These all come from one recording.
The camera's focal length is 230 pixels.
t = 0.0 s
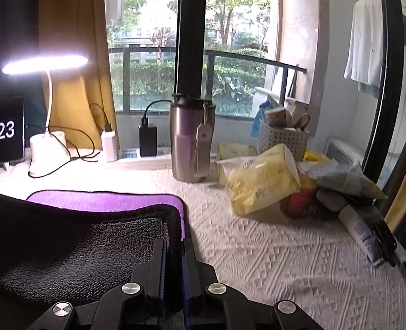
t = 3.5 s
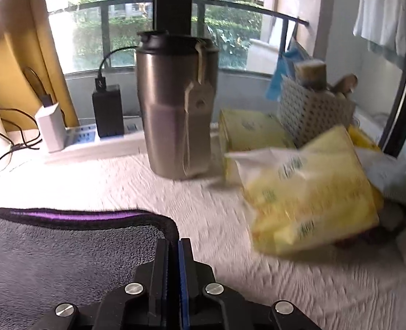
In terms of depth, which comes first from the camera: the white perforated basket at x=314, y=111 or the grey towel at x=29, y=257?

the grey towel

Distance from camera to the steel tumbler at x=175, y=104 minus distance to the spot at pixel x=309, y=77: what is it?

roughly -2.1 inches

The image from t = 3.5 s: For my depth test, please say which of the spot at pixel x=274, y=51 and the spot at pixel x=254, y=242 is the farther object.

the spot at pixel x=274, y=51

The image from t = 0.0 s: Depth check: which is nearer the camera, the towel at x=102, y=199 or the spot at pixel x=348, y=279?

the spot at pixel x=348, y=279

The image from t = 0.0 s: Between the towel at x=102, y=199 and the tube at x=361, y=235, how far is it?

roughly 17.7 inches

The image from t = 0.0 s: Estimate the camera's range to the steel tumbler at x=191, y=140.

roughly 16.0 inches

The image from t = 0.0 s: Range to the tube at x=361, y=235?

roughly 11.5 inches

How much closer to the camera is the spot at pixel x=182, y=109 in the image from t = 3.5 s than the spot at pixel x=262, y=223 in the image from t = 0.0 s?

5.3 inches

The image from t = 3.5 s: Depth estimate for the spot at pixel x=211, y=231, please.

roughly 8.5 inches

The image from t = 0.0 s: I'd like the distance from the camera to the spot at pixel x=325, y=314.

roughly 7.4 inches

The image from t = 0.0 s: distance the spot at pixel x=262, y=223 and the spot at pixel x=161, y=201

roughly 6.7 inches

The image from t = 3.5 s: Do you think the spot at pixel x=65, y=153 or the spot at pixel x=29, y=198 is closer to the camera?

the spot at pixel x=29, y=198

